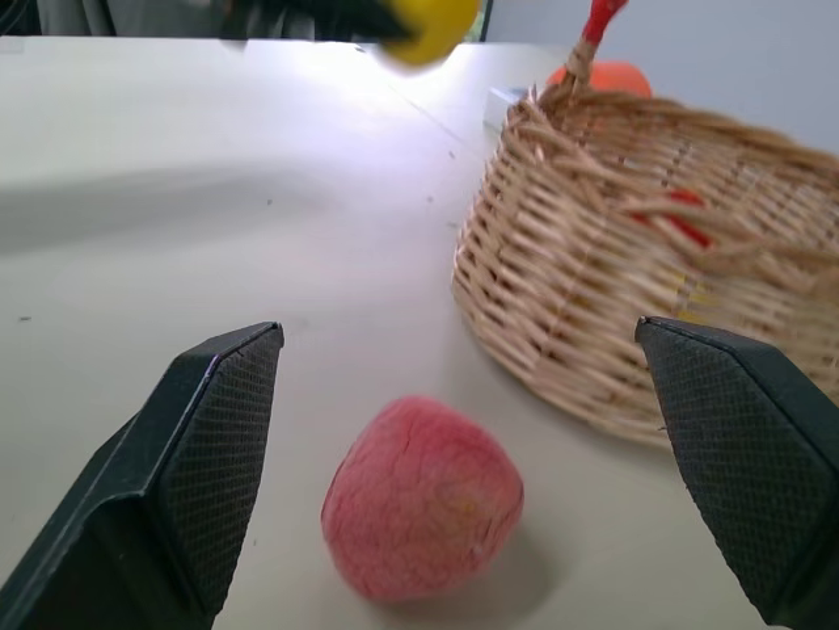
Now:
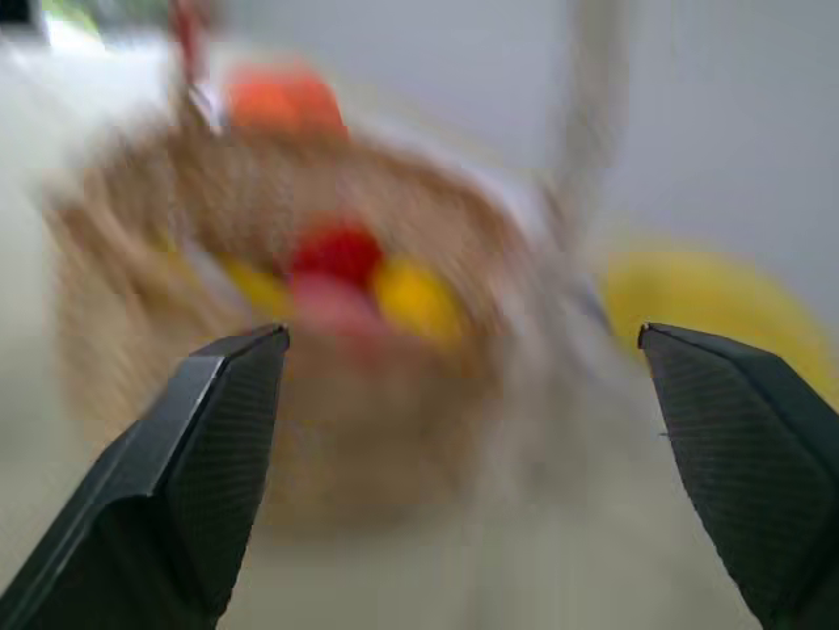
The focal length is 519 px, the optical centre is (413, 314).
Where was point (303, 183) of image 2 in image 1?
[627, 130]
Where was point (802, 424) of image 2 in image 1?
on the gripper
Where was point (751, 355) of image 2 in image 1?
on the gripper
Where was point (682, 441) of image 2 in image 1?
on the gripper
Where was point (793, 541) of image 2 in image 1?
on the gripper
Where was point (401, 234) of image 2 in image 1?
[715, 187]
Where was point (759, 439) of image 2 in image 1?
on the gripper
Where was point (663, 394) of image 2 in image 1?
on the gripper
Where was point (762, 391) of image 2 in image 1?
on the gripper
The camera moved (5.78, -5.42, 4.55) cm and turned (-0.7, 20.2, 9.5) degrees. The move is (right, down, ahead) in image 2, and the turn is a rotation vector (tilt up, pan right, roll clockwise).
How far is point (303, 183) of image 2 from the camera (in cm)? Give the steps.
Same point in image 1: (627, 130)
Lens distortion: small
With the camera's turn undone = (627, 130) rotated by (0.7, -20.2, -9.5) degrees = (403, 119)
Parallax in x = 403 - 303 = 100 px
Pixels from centre = 403 - 413 = -10 px
Depth = (focal length * move right - pixels from centre * move ahead) / parallax = (519 * 5.78 - (-10) * 4.55) / 100 = (2999.82 - (-45.5)) / 100 = 3045.32 / 100 = 30.5 cm
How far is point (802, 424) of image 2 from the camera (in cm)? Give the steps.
Same point in image 1: it moves with the camera, so can't triangulate
Depth: about 6.2 cm
